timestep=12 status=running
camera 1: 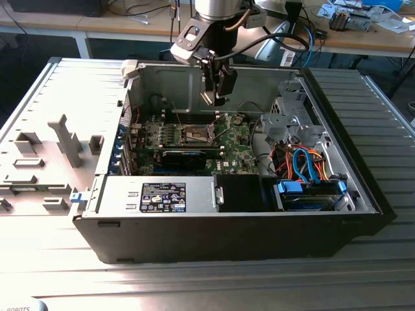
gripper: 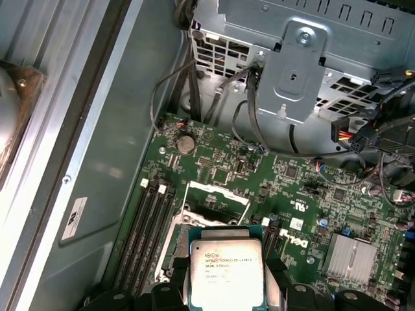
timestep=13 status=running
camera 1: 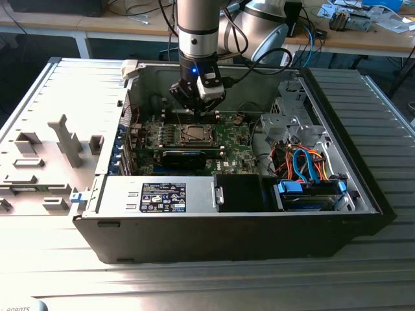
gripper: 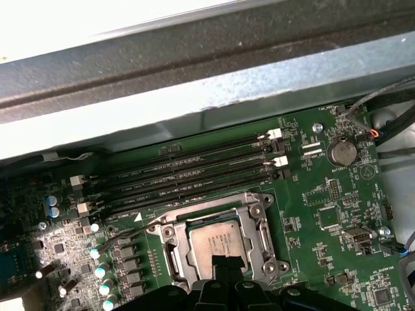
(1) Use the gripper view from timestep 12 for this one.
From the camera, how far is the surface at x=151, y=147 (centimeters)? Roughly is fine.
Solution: 30
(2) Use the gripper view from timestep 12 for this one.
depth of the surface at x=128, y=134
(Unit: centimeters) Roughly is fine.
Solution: 23
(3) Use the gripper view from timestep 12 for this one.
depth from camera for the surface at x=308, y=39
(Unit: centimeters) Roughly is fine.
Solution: 22
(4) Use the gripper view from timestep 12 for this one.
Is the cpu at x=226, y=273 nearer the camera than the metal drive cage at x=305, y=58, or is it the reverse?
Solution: cpu
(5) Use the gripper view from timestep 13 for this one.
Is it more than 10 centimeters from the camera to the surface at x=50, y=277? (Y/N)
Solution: Y
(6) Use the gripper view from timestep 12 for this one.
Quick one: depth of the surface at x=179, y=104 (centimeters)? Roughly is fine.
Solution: 32
